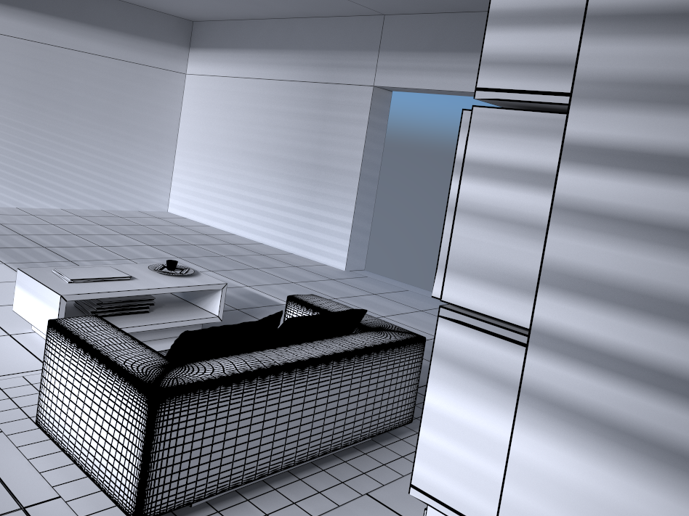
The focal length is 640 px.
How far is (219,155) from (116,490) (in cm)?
733

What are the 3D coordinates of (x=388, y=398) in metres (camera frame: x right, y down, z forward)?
(0.22, 0.70, 3.33)

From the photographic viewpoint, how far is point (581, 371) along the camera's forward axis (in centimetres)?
97

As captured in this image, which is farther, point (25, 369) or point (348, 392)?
point (25, 369)

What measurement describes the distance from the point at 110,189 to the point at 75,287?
19.5 ft

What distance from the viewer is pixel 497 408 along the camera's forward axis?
4.18ft

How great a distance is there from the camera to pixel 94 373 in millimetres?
2538

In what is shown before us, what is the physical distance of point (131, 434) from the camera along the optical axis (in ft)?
7.72

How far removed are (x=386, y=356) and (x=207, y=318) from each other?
5.78 feet

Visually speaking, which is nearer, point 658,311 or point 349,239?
point 658,311

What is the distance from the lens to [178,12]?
9105 mm

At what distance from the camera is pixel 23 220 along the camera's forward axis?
25.2 ft

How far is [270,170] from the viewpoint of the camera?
858 centimetres

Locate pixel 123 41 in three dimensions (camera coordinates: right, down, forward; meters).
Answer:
(-3.21, -3.13, 8.97)

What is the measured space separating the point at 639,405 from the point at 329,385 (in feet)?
6.95

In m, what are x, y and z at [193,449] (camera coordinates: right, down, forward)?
(-0.56, 0.70, 2.45)

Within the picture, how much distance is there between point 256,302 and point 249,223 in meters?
3.32

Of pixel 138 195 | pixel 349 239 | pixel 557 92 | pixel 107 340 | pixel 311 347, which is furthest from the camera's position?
pixel 138 195

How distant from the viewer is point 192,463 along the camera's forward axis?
2.46 meters

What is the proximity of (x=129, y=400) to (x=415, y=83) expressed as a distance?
5.42 m

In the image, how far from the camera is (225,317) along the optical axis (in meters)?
5.14

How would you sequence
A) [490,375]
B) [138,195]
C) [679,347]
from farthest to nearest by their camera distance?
[138,195] > [490,375] > [679,347]
